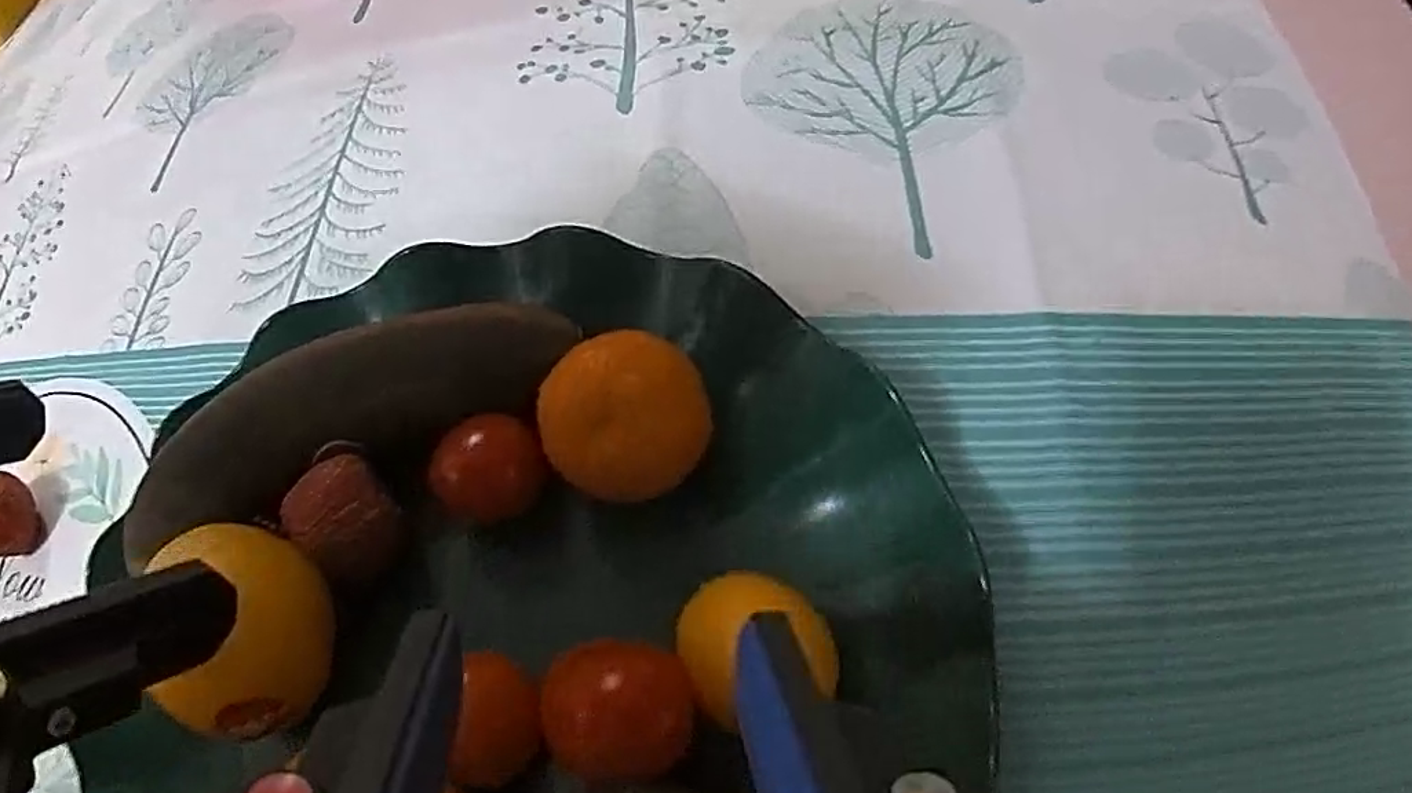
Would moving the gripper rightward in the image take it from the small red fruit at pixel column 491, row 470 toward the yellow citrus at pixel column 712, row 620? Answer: yes
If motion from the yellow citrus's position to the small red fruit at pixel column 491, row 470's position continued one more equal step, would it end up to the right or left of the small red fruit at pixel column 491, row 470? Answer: left
